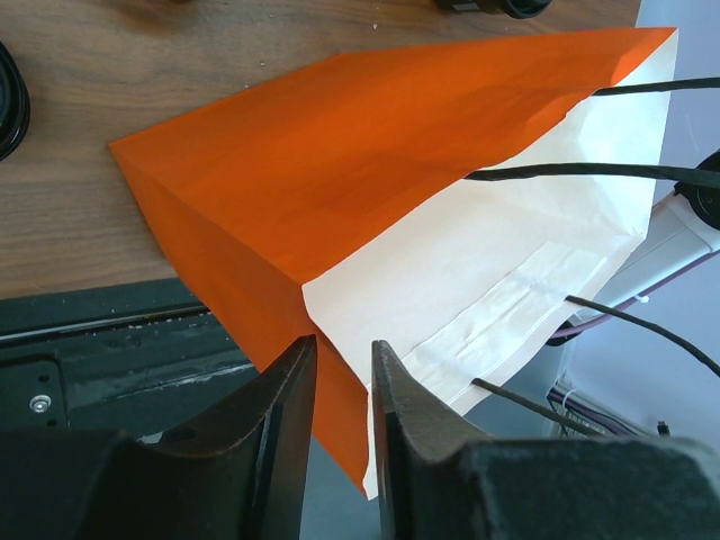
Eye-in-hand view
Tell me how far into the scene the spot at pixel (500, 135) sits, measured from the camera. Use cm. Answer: 17.1
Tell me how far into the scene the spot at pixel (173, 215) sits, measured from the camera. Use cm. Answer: 23.4
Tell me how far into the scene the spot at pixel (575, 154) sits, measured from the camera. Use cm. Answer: 28.9
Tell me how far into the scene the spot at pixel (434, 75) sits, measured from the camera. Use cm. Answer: 25.3
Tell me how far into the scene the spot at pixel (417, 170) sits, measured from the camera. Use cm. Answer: 16.7
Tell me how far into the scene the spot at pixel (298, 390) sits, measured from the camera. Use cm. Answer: 11.1
